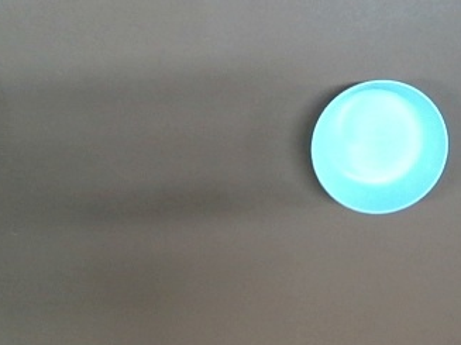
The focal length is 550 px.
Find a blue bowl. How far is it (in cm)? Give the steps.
Location: (378, 138)
Opposite edges: (312, 147), (447, 147)
Apparent size = 447 - 312 = 135 px
Physical size: about 12.3 cm
Depth = focal length * physical size / apparent size = 550 * 12.3 / 135 = 50.1 cm
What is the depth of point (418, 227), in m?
0.556
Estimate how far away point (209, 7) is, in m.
0.490
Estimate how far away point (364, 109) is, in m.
0.508
